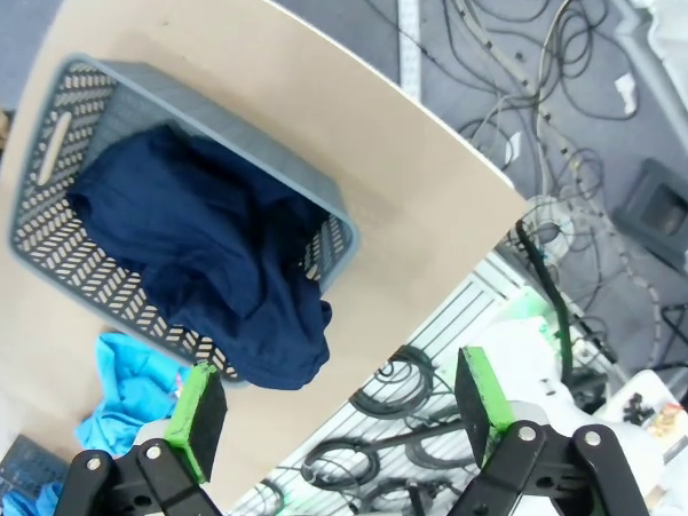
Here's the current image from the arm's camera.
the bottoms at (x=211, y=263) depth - 398mm
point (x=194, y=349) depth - 409mm
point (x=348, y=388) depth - 579mm
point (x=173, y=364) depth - 537mm
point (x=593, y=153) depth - 1298mm
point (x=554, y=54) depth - 1157mm
